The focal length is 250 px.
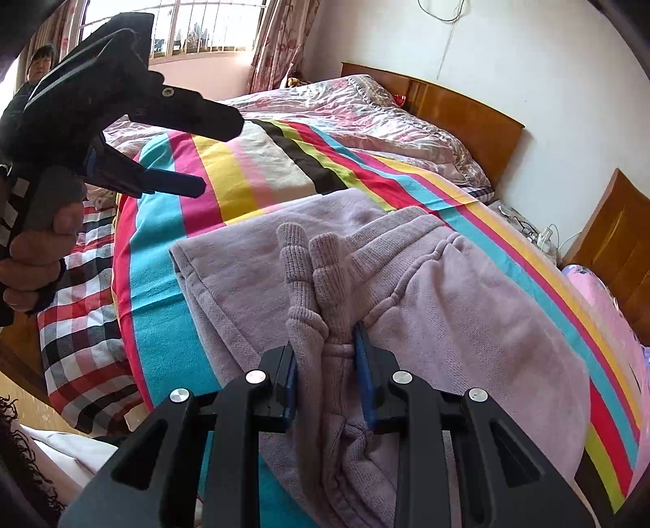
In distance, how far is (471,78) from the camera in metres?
1.013

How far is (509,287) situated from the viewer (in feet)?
0.486

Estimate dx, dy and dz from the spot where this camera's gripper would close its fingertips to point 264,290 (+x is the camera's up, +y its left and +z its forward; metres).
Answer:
(0.023, 0.040, 0.024)

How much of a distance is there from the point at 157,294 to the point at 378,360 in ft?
0.608

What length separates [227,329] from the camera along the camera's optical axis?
0.130 meters

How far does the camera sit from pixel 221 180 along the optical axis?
11.11 inches

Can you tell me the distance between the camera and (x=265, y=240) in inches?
7.31

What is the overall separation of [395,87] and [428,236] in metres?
1.804

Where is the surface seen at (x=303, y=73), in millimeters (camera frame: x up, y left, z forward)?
(1939, 227, 1917)

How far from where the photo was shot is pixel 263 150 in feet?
1.155

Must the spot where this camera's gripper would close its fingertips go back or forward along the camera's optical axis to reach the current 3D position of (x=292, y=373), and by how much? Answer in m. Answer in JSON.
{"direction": "back", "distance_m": 0.047}

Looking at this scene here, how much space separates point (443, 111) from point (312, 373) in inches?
67.69

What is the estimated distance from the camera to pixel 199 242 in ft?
0.574

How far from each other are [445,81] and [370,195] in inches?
61.00

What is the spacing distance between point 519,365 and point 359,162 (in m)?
0.475

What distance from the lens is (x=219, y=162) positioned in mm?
311

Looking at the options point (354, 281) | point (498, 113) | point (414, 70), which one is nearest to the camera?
point (354, 281)

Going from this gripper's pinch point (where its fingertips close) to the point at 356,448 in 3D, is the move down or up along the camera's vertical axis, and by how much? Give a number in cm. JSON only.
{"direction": "down", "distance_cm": 3.9}

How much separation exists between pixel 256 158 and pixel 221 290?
0.839 feet

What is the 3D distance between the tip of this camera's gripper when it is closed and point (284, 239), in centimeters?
5.7

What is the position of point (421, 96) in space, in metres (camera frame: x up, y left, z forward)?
(1.157, -0.635, 1.293)

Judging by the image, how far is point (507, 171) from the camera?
112.8cm

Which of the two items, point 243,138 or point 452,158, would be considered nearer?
point 243,138

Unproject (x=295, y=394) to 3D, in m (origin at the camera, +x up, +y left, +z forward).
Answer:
(-0.044, 0.011, 0.080)

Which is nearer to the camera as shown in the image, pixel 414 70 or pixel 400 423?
pixel 400 423

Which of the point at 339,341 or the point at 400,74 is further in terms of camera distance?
the point at 400,74

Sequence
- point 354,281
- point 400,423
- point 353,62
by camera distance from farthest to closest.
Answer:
point 353,62 > point 354,281 > point 400,423
